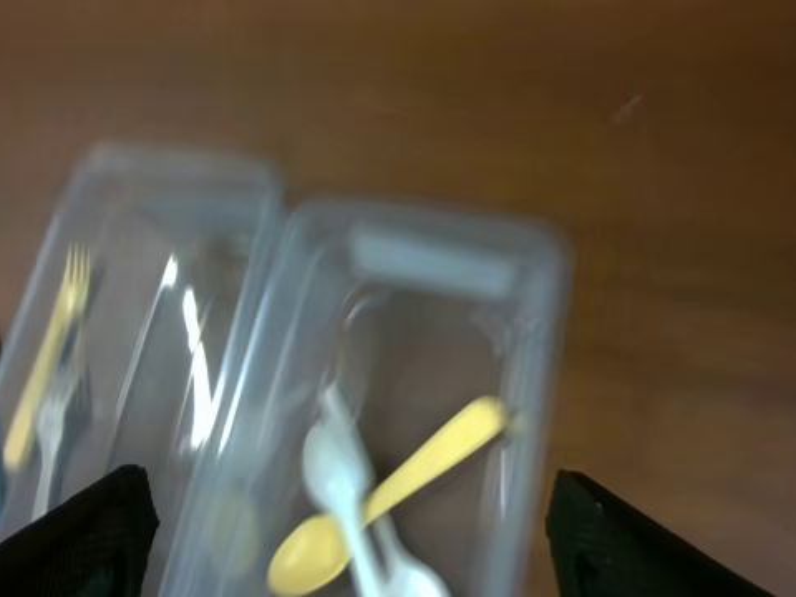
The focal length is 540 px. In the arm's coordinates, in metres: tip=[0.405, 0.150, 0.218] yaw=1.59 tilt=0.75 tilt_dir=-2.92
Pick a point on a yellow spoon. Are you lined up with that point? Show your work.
Yellow spoon: at (309, 563)
Spot straight below the gripper: (424, 475)
Gap right in the picture ≈ -0.067 m
Gap up in the picture ≈ -0.048 m
Picture right, in the arm's axes = (cos(yaw), sin(yaw)) = (cos(1.59), sin(1.59)) = (-0.019, 1.000)
Picture up, in the arm's axes = (-sin(yaw), cos(yaw)) = (-1.000, -0.019)
Move = gap right * picture right + gap up * picture up = -0.067 * (-0.019, 1.000) + (-0.048) * (-1.000, -0.019) = (0.049, -0.066) m
New position = tip + move = (0.405, 0.150) + (0.049, -0.066) = (0.454, 0.084) m
Distance to move = sqrt(0.049^2 + (-0.066)^2) = 0.082 m
Lined up (within 0.02 m)? 0.082 >= 0.02, so no
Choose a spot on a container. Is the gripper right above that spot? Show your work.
Container: at (412, 312)
Spot straight below the gripper: (424, 475)
Gap right in the picture ≈ -0.006 m
Gap up in the picture ≈ 0.098 m
Picture right, in the arm's axes = (cos(yaw), sin(yaw)) = (cos(1.59), sin(1.59)) = (-0.019, 1.000)
Picture up, in the arm's axes = (-sin(yaw), cos(yaw)) = (-1.000, -0.019)
Move = gap right * picture right + gap up * picture up = -0.006 * (-0.019, 1.000) + 0.098 * (-1.000, -0.019) = (-0.098, -0.008) m
New position = tip + move = (0.405, 0.150) + (-0.098, -0.008) = (0.307, 0.142) m
Distance to move = sqrt((-0.098)^2 + (-0.008)^2) = 0.098 m
Lined up (within 0.02 m)? 0.098 >= 0.02, so no
